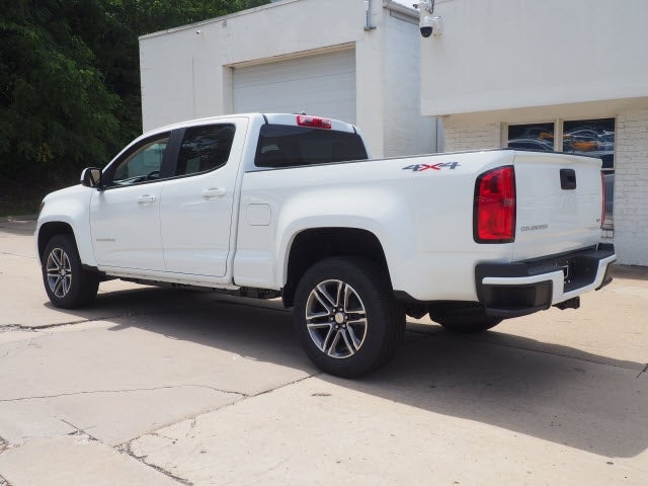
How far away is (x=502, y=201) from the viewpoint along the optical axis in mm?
3994

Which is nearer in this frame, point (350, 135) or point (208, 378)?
point (208, 378)

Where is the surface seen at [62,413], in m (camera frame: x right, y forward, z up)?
(-1.64, 4.11, -1.07)

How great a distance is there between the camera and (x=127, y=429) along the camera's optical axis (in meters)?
3.87

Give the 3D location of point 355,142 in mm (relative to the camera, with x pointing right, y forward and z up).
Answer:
(316, 6484, 998)

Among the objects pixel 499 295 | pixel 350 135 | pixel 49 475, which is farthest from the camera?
pixel 350 135

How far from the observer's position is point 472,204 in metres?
4.01

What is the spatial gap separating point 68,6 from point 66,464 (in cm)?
2376

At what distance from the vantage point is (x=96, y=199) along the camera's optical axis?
673cm

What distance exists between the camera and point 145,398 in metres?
4.38

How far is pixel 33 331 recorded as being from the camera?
6164 mm

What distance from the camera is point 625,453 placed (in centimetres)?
363

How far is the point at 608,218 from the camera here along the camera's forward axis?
1055 cm

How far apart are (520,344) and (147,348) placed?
130 inches

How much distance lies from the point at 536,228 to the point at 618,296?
14.7 ft

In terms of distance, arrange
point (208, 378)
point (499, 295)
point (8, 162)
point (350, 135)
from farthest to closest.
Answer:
point (8, 162)
point (350, 135)
point (208, 378)
point (499, 295)

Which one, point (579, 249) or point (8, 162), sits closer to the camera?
point (579, 249)

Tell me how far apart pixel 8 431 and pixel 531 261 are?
336 cm

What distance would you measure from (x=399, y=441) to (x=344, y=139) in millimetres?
3422

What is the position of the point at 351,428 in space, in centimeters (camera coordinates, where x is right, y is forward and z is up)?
(17, 391, -111)

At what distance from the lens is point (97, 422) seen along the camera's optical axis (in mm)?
3959

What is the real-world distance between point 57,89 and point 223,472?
19392 millimetres
